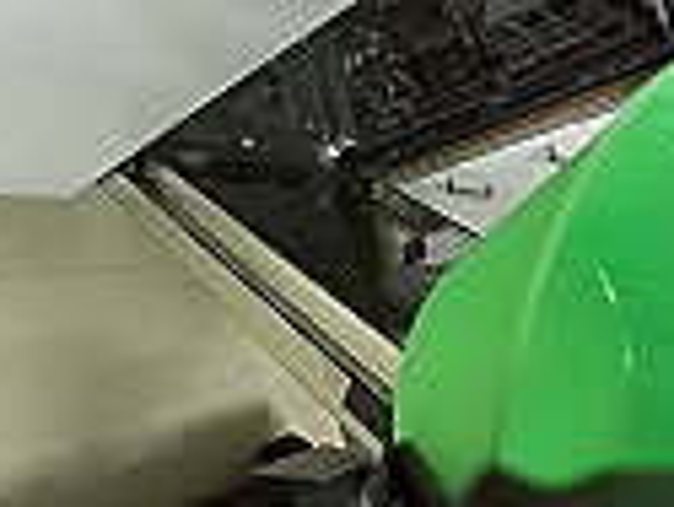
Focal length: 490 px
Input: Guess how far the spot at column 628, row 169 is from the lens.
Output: roughly 14.5 cm
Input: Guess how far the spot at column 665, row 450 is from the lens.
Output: roughly 17.0 cm
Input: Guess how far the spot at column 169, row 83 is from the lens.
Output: roughly 48.9 cm
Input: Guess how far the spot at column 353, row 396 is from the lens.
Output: roughly 41.4 cm
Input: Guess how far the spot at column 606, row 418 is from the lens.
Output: roughly 17.7 cm
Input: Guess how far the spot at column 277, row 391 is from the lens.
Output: roughly 110.1 cm
